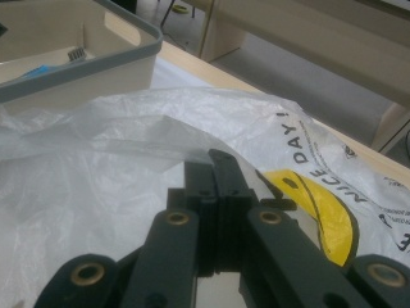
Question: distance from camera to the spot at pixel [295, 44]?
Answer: 1.51 m

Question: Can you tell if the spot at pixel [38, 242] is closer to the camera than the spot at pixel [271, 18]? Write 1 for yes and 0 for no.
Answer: 1

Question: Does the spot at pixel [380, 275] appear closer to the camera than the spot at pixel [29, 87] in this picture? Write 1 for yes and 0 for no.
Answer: 1

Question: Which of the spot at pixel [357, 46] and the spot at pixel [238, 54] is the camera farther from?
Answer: The spot at pixel [238, 54]

